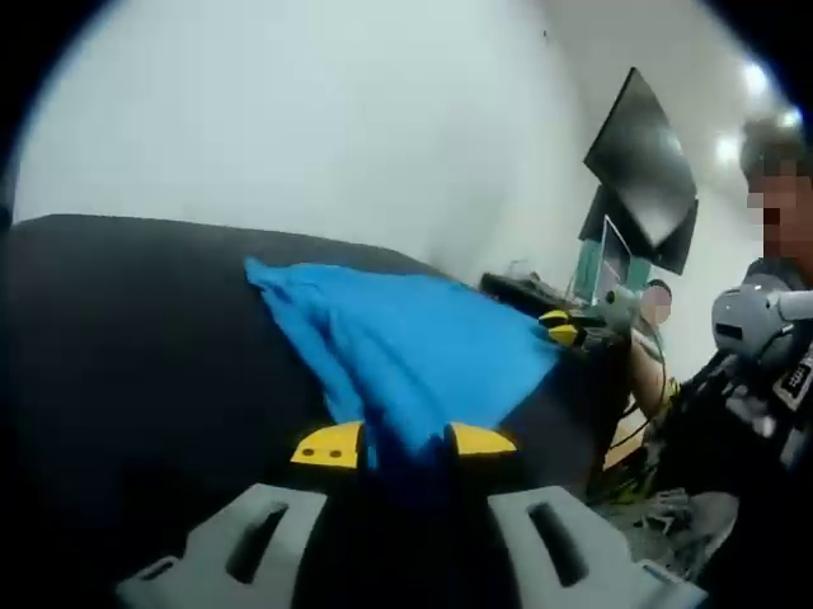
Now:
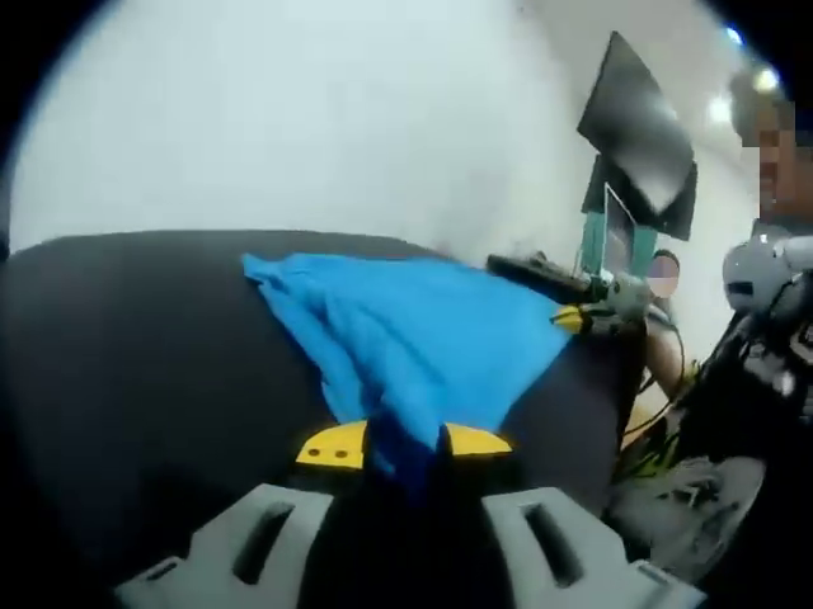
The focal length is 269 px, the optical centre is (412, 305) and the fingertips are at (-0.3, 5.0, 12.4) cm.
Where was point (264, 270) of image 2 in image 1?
[268, 278]
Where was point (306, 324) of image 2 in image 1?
[308, 335]
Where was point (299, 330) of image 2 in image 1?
[300, 341]
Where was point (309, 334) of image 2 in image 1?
[310, 345]
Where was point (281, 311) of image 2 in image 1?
[283, 320]
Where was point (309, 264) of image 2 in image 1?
[313, 276]
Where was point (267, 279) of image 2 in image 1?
[270, 287]
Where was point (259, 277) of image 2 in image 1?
[263, 284]
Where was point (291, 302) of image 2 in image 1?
[294, 313]
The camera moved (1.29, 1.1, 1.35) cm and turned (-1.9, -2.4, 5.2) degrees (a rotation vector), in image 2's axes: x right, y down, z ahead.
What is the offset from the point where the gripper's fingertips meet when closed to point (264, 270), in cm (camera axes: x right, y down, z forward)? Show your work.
In image 1: (268, 278)
Lens distortion: too large to triangulate
Depth ≈ 24.6 cm
Right of the camera ≈ -15.2 cm
Down from the camera ≈ -3.5 cm
Offset = (right, down, depth) - fingertips = (-15.2, -3.5, 24.6) - (-0.3, 5.0, 12.4) = (-14.9, -8.5, 12.2) cm
Would the fingertips close on that exact spot? no
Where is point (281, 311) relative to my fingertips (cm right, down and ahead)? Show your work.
In image 1: (283, 320)
Lens distortion: too large to triangulate
Depth ≈ 19.1 cm
Right of the camera ≈ -10.1 cm
Down from the camera ≈ 0.5 cm
Offset = (right, down, depth) - fingertips = (-10.1, 0.5, 19.1) - (-0.3, 5.0, 12.4) = (-9.8, -4.5, 6.7) cm
Would the fingertips close on that exact spot? no
